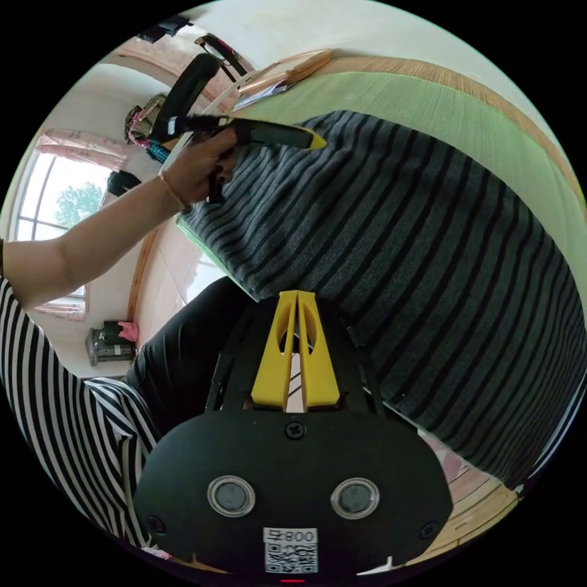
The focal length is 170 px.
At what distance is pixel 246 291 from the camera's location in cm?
26.9

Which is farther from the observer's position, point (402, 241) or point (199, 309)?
point (199, 309)

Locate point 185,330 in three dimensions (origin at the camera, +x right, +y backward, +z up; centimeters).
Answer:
(-21.1, -28.4, -5.8)

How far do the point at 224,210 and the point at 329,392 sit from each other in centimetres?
41.4

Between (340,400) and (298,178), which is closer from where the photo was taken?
(340,400)

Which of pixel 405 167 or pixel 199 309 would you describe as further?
pixel 199 309

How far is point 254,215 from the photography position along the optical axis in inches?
11.62

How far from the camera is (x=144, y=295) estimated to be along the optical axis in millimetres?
2271

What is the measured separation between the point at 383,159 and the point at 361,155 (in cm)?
3.9

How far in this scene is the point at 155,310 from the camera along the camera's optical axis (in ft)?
6.313

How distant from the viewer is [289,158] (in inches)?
11.27

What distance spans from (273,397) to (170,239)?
272.5 cm

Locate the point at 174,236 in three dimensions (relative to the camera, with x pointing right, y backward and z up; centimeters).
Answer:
(-164.4, -188.2, 84.5)

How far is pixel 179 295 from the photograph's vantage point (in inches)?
61.64

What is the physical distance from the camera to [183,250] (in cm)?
165.7

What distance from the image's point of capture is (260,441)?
0.138 feet

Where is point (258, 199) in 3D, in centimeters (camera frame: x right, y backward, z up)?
(-7.6, -30.2, 19.7)

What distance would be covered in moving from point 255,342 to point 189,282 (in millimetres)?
1749

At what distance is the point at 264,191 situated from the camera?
299 mm

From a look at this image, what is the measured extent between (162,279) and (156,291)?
0.259 meters

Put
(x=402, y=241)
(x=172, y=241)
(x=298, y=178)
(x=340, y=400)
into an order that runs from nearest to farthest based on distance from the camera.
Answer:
(x=340, y=400)
(x=402, y=241)
(x=298, y=178)
(x=172, y=241)

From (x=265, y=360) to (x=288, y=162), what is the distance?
370mm

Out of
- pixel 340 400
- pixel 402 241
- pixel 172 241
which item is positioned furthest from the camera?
pixel 172 241
